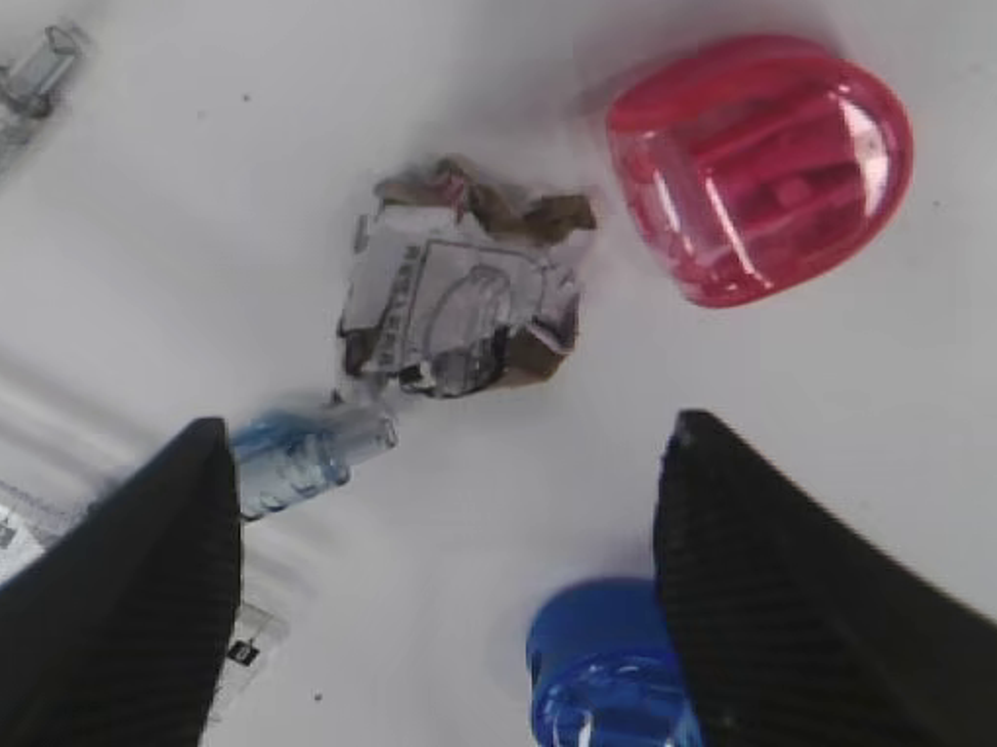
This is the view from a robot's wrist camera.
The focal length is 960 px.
### gripper has to go left to reach the pink pencil sharpener at pixel x=761, y=167? (yes/no)
no

### How deep is the pink pencil sharpener at pixel x=761, y=167 relative to the fingertips, in the gripper's pointing direction?
around 3.4 cm

### how much distance between gripper fingers and the crumpled paper scrap at pixel x=452, y=302
around 2.5 cm

